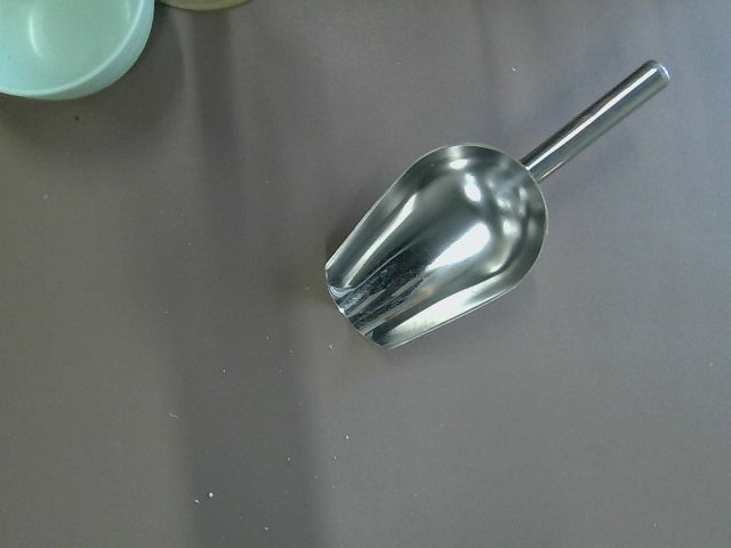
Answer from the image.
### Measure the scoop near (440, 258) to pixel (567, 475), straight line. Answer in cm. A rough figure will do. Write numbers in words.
seventeen centimetres

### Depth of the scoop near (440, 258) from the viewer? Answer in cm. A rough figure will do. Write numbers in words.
thirty-three centimetres

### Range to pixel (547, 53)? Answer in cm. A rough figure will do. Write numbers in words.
thirty-six centimetres

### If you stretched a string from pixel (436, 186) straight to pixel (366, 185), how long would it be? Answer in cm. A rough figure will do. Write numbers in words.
five centimetres

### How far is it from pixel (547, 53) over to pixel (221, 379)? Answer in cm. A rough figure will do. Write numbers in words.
thirty-one centimetres

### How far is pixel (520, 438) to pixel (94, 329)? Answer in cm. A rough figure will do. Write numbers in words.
thirty centimetres

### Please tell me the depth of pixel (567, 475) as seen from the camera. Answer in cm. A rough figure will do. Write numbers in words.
thirty-six centimetres

